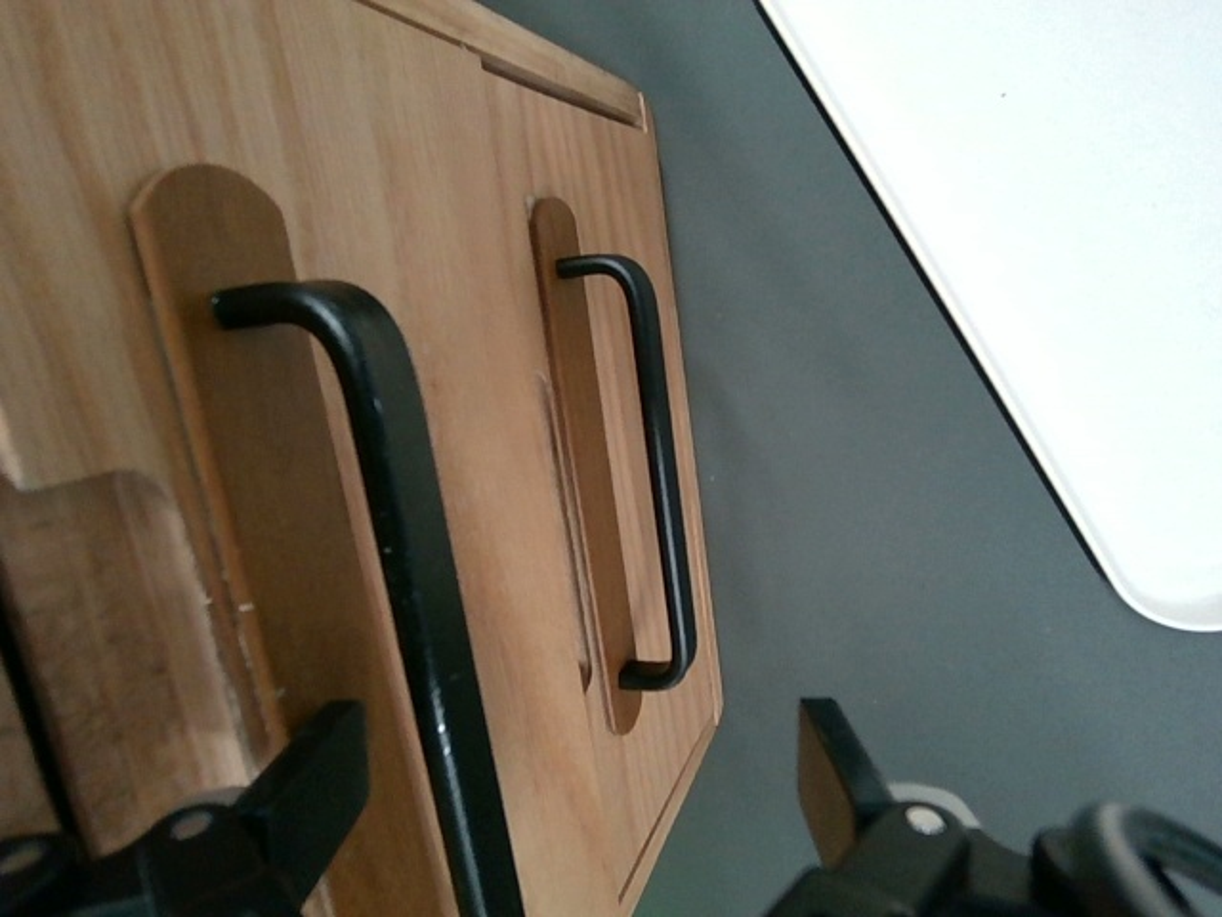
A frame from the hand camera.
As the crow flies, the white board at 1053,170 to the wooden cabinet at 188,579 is 35 centimetres.
